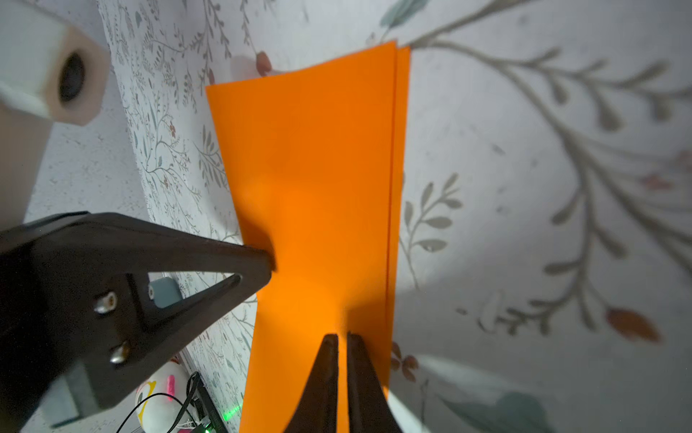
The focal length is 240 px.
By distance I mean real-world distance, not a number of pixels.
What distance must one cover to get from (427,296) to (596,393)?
1.40 inches

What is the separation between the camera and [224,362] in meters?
0.26

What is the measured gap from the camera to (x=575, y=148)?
4.2cm

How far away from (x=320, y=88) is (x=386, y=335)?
0.08m

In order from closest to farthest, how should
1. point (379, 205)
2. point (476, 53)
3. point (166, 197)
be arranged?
point (476, 53) < point (379, 205) < point (166, 197)

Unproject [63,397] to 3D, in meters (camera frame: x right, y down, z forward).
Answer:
(-0.098, 0.061, 0.085)

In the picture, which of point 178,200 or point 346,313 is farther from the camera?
point 178,200

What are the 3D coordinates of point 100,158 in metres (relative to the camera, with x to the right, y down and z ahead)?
(-0.426, -0.085, 0.421)

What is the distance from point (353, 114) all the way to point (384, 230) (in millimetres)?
34

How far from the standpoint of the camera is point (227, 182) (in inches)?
6.03

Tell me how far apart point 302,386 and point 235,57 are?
0.16 meters

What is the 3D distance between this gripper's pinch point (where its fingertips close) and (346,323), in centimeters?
0.9

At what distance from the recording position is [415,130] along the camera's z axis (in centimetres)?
6.2

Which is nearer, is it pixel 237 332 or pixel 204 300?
pixel 204 300

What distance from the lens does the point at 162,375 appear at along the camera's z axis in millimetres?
447

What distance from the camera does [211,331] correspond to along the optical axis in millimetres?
277

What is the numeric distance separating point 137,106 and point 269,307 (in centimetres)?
31.9

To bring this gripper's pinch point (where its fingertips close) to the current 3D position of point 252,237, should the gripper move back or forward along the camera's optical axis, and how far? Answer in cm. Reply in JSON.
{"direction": "forward", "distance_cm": 4.1}

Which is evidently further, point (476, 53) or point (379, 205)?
point (379, 205)

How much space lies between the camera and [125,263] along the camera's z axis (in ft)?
0.30

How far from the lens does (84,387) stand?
0.09 meters

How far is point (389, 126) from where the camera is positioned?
0.217ft

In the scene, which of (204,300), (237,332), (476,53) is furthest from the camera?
(237,332)

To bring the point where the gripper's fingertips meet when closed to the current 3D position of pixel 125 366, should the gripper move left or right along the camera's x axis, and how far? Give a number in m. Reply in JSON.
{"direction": "left", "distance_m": 0.085}

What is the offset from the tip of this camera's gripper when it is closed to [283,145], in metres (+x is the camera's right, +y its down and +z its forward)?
(-0.024, -0.075, 0.005)

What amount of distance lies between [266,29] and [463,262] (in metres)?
0.10

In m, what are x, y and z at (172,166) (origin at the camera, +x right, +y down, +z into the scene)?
(-0.172, -0.041, 0.242)
